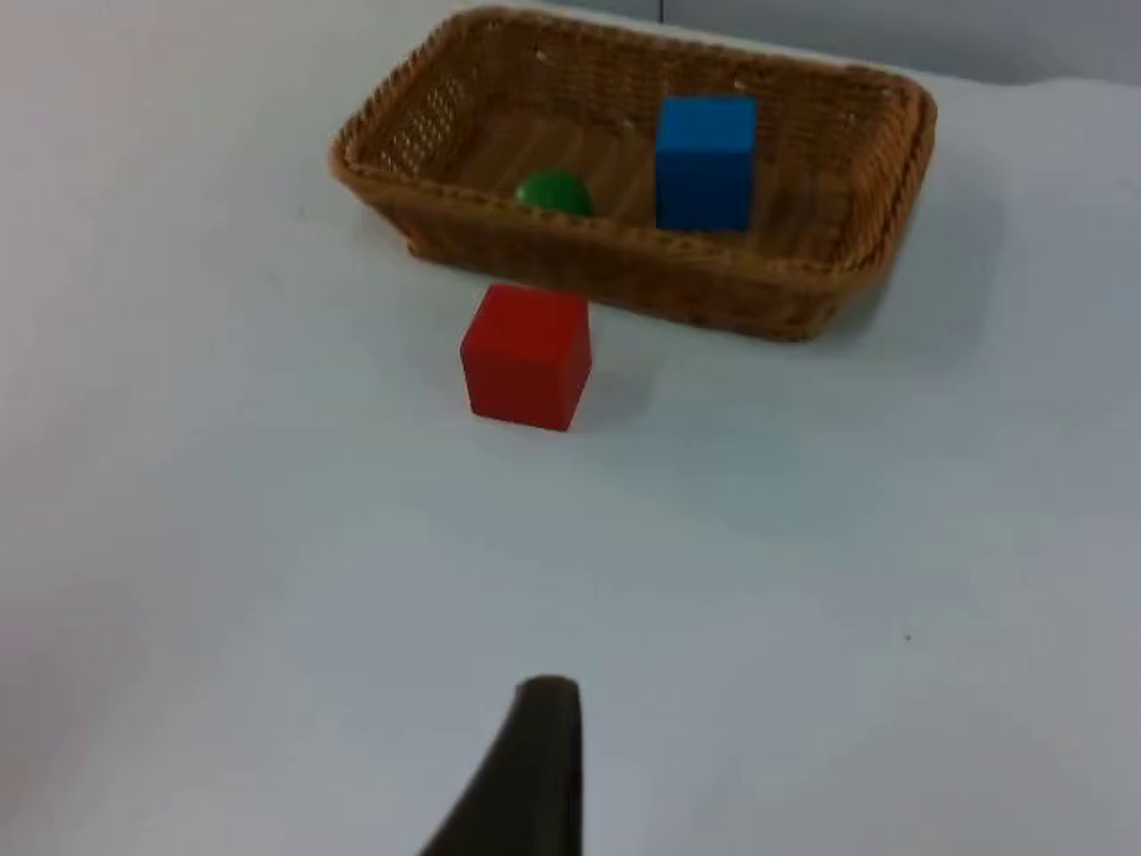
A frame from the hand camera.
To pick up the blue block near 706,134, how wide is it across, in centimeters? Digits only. 4.9
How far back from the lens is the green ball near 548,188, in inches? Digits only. 22.2
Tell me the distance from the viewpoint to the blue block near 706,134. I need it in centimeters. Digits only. 56.0
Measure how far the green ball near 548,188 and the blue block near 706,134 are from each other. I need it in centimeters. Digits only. 8.6
